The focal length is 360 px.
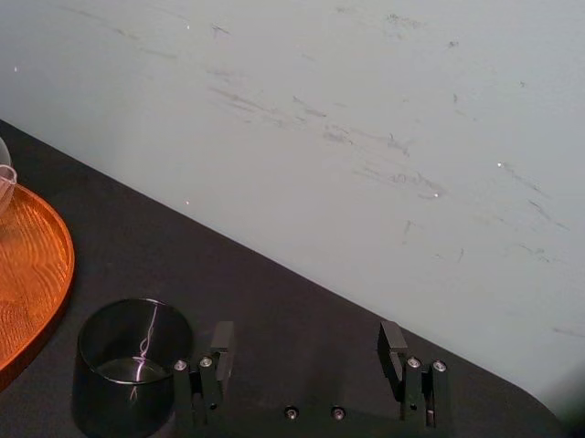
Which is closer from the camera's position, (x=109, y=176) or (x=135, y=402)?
(x=135, y=402)

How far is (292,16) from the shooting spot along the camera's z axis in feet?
1.147

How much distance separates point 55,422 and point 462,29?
41.9cm

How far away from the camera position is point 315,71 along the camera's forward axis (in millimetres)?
360

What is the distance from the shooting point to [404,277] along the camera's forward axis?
403 millimetres

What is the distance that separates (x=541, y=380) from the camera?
1.302 ft

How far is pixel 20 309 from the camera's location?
10.14 inches

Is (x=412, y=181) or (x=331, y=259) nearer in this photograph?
(x=412, y=181)

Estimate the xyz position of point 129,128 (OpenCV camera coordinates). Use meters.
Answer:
(-0.207, -0.121, 0.447)

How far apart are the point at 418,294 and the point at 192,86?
34.6 centimetres

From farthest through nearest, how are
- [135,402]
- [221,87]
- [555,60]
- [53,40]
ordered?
[53,40], [221,87], [555,60], [135,402]

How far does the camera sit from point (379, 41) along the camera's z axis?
334 mm

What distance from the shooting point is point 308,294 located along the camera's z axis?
402 millimetres

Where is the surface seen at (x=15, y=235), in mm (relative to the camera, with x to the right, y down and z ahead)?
(-249, 10, 317)

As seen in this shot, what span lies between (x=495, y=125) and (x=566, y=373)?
0.283 metres

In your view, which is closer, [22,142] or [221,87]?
[221,87]

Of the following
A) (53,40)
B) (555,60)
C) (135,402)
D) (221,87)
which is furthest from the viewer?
(53,40)

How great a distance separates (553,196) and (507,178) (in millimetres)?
44

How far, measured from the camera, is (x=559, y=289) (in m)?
0.360

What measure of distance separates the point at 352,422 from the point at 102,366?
0.202 m

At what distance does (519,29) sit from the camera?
0.299 metres

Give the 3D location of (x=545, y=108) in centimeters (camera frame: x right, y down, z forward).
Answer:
(22.0, -10.3, 31.3)

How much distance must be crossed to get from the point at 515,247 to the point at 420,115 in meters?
0.164
